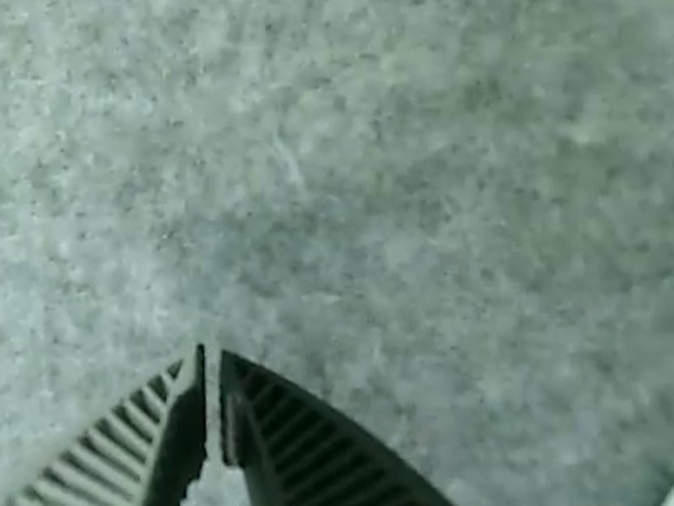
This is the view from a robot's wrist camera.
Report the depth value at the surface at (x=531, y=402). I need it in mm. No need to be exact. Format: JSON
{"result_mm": 178}
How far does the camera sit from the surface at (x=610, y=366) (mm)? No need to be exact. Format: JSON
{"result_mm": 177}
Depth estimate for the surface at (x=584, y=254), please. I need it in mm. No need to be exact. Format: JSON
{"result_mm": 171}
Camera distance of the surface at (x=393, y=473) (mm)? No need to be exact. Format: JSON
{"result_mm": 98}
